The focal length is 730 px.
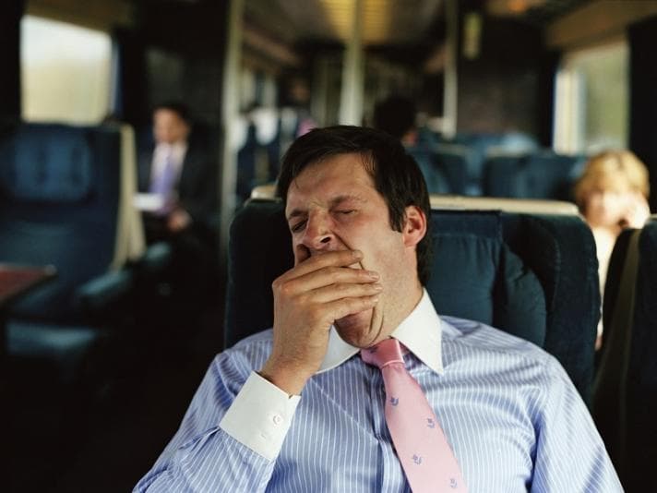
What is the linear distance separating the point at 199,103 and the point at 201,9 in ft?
2.42

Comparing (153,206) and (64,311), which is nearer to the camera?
(64,311)

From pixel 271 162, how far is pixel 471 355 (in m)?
8.94

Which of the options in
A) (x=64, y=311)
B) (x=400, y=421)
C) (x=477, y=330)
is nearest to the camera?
(x=400, y=421)

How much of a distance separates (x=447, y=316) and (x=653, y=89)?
3520 millimetres

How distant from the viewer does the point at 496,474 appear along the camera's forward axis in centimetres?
115

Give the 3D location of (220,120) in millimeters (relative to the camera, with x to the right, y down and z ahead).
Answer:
(-843, -988, 5703)

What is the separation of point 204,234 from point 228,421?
3.40m

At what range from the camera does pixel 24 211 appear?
121 inches

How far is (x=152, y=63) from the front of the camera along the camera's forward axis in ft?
19.3

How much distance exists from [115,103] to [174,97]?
484 millimetres

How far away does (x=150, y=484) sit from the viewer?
1.14 meters

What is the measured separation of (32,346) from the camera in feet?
8.46

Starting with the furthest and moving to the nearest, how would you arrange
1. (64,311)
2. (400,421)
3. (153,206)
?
1. (153,206)
2. (64,311)
3. (400,421)

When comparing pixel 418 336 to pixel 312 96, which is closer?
pixel 418 336

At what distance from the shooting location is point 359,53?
6602mm

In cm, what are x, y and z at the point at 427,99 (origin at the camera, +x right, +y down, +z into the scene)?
(202, -300, 1480)

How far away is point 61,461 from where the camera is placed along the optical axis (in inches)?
104

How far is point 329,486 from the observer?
1.12 m

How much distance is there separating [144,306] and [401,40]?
12.7 m

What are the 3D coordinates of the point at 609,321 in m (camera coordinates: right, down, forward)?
(0.65, 0.17, 1.68)

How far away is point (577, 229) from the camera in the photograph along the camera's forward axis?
1469 mm

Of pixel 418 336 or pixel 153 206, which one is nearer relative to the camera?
pixel 418 336
